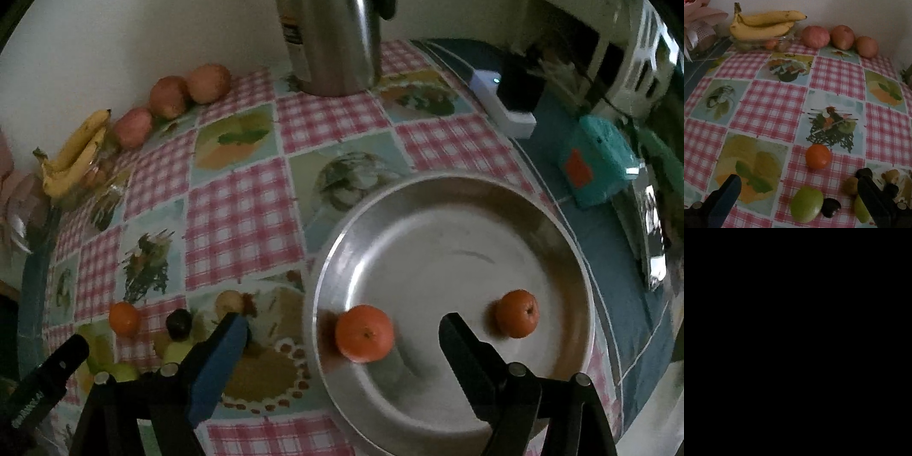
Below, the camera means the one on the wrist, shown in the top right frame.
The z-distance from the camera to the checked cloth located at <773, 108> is 26 cm.
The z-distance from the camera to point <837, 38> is 36 cm.
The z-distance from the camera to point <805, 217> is 14 cm.
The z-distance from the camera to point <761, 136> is 23 cm.
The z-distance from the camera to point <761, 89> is 29 cm.
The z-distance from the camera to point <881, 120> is 25 cm.
